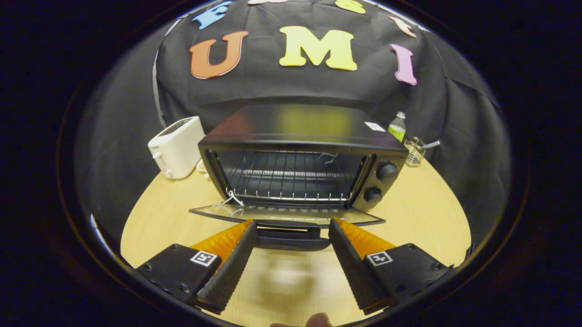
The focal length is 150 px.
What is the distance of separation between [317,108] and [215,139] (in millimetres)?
243

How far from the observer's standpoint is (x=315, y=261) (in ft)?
0.684

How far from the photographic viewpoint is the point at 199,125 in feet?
1.400

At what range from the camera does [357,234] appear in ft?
0.347

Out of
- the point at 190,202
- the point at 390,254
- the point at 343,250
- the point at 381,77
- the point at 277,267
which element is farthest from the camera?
the point at 381,77

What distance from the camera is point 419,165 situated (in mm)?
452

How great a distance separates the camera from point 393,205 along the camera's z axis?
31.0 centimetres

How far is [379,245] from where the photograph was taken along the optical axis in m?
0.080

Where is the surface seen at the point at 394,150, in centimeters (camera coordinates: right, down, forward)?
(14.9, -2.6, 18.1)

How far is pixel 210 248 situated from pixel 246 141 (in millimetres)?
150

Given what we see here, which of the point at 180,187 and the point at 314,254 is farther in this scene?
the point at 180,187

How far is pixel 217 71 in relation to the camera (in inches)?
17.81

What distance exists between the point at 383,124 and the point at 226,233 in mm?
793

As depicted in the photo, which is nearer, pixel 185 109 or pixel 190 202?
pixel 190 202

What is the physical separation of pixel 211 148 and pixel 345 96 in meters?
0.594

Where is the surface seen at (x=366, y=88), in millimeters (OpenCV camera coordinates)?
(322, -402, 516)

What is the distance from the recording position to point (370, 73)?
0.462 m

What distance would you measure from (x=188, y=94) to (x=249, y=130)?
649mm

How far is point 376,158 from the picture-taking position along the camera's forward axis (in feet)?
0.616

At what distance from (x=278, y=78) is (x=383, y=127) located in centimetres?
48.4

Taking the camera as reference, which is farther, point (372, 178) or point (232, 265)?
point (372, 178)

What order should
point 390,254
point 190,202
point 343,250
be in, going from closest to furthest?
1. point 390,254
2. point 343,250
3. point 190,202

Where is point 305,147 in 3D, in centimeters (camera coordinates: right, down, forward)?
(1.3, -2.6, 18.1)
